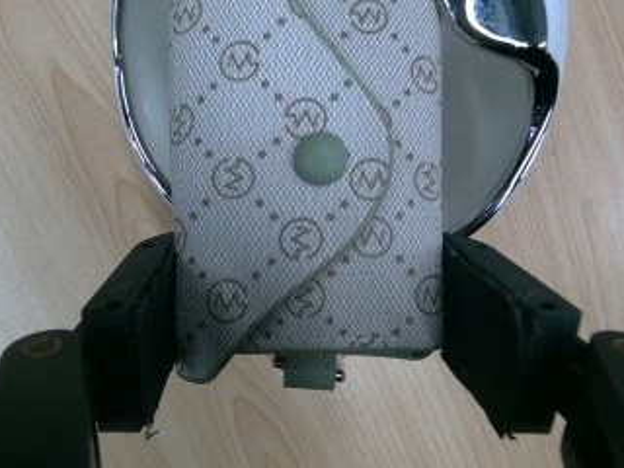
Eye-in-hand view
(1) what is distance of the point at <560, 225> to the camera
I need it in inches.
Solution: 9.9 inches.
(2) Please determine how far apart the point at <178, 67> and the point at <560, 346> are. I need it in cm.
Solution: 8.4 centimeters.
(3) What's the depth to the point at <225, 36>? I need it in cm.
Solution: 8.1 centimeters.
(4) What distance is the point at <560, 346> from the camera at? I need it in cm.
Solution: 7.0 centimeters.
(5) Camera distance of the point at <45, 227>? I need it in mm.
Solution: 187 millimeters.
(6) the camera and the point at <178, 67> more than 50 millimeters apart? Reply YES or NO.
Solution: YES.
